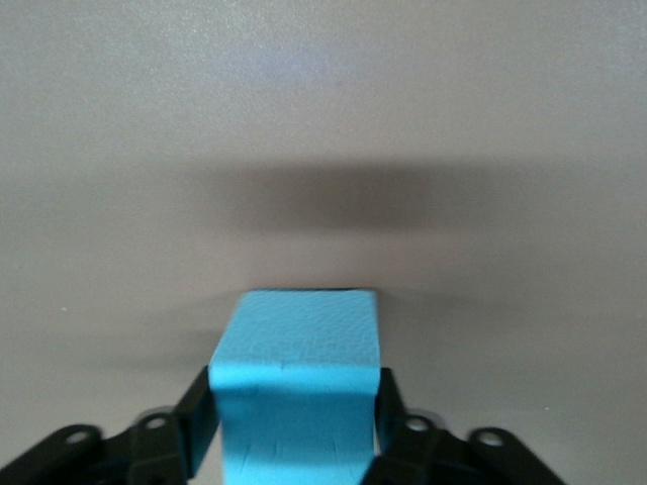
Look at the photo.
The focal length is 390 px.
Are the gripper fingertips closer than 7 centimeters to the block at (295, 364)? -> Yep
